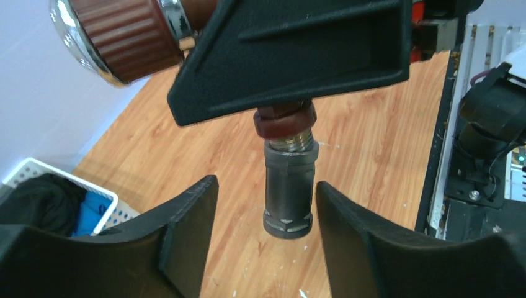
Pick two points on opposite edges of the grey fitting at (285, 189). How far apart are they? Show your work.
True span ≈ 2.2 cm
Edges: (266, 189), (312, 190)
Span in the image = √((312 - 266)² + (190 - 189)²) = 46 px
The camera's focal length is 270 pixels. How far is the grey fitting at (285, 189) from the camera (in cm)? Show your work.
Depth = focal length × true span / span in the image = 270 × 2.2 / 46 = 12.9 cm
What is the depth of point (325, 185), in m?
0.132
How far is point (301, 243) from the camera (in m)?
0.414
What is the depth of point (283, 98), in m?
0.093
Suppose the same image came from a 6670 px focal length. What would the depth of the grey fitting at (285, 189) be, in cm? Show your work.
Depth = focal length × true span / span in the image = 6670 × 2.2 / 46 = 319.0 cm
